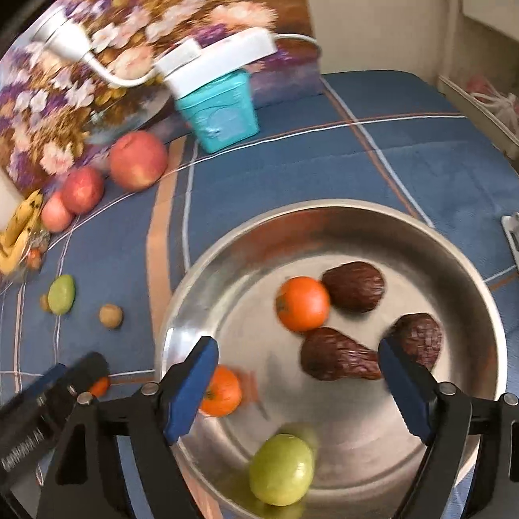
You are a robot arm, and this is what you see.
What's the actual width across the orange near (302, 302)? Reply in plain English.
The width of the orange near (302, 302) is 3.3 cm.
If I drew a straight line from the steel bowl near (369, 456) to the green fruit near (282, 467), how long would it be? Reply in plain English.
The green fruit near (282, 467) lies at a distance from the steel bowl near (369, 456) of about 6.3 cm.
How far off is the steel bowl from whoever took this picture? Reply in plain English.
The depth at the steel bowl is 12.9 cm.
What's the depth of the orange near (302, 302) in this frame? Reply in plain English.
The depth of the orange near (302, 302) is 14.3 cm.
